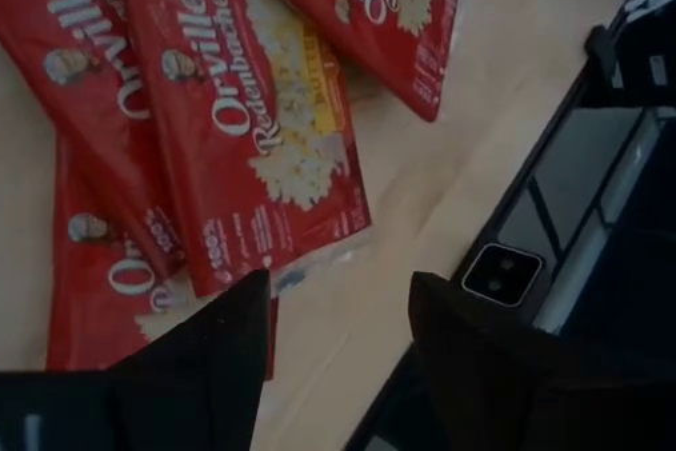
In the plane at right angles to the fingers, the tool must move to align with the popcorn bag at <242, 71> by 35 mm to the left and 50 mm up.
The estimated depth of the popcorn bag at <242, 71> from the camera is 166 mm.
